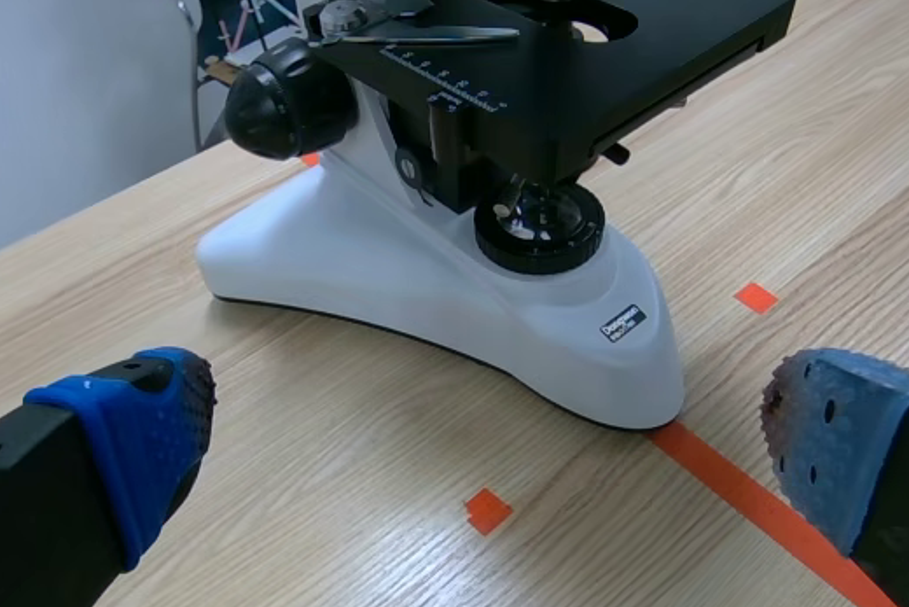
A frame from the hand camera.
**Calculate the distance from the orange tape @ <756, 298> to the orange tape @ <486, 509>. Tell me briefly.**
Looks like 21.2 centimeters.

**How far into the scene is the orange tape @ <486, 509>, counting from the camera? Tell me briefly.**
33.8 centimeters, roughly.

